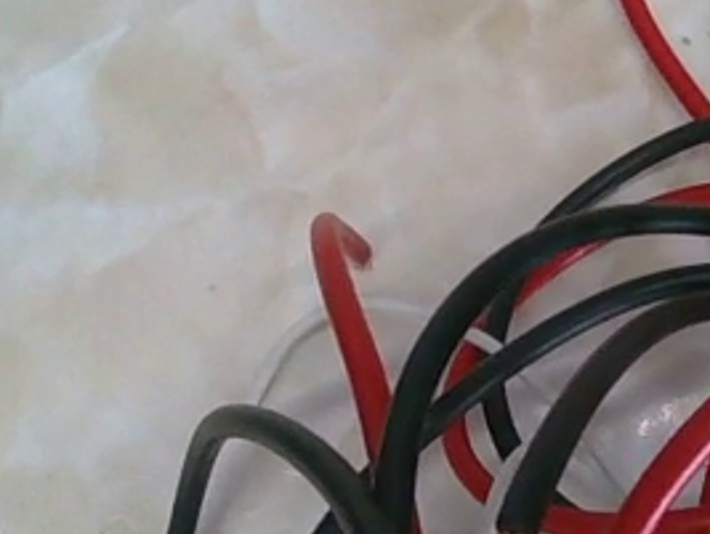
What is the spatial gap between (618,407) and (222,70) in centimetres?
7.2

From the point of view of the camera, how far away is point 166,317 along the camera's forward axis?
14.4 cm

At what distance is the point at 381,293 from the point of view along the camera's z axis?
0.472 ft

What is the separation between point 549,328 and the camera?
0.13 metres

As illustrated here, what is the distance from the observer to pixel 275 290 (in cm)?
14.5

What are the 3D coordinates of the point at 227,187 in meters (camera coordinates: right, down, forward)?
(-0.017, -0.011, 0.148)

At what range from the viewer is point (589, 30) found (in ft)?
0.50

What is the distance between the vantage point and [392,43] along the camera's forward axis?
0.499ft

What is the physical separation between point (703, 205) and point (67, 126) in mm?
88

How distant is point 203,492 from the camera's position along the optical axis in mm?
135

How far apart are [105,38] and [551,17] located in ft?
0.21

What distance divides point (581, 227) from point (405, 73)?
0.04 m

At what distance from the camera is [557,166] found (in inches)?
5.78

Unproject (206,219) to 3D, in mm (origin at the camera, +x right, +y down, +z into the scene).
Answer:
(-20, -6, 147)

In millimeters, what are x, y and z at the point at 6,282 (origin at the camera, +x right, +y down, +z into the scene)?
(-46, 2, 147)

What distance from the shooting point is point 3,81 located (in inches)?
6.02
